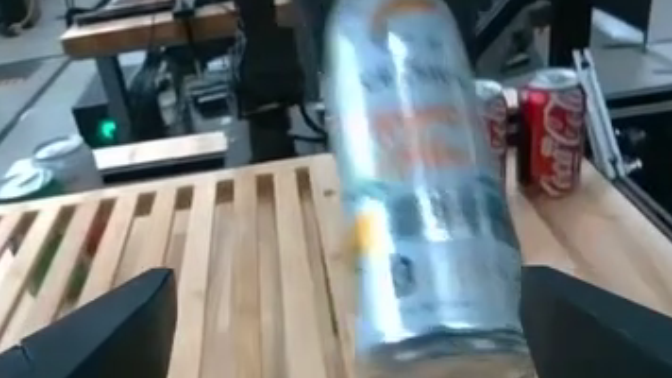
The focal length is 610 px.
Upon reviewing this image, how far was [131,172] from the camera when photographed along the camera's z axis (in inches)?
32.01

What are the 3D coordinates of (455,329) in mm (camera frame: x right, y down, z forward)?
(30, 36, 157)

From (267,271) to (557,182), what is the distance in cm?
42.3

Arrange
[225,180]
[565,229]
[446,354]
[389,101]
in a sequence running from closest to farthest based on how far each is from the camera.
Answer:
1. [446,354]
2. [389,101]
3. [225,180]
4. [565,229]

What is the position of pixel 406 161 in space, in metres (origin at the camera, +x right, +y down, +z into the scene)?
(0.021, -0.008, 0.186)

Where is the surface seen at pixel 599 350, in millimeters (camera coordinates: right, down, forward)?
(36, 22, 86)

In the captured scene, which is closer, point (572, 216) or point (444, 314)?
point (444, 314)

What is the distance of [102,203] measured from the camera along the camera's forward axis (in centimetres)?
41.5

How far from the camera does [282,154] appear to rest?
29.46 inches

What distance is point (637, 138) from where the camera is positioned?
31.18 inches

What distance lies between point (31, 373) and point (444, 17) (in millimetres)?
194

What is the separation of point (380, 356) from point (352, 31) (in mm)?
119

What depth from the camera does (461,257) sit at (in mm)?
167

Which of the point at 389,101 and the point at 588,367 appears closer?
the point at 588,367

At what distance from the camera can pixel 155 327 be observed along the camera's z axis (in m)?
0.093

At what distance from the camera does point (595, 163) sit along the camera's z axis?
28.26 inches

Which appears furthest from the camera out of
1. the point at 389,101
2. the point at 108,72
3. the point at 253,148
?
the point at 108,72

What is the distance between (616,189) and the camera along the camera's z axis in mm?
672

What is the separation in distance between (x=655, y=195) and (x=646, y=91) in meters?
0.139

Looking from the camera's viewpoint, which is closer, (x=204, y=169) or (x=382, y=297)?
(x=382, y=297)

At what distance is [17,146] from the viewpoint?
3066 millimetres

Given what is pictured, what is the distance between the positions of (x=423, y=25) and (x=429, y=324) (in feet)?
0.362

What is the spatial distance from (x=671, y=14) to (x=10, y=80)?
4.193 metres
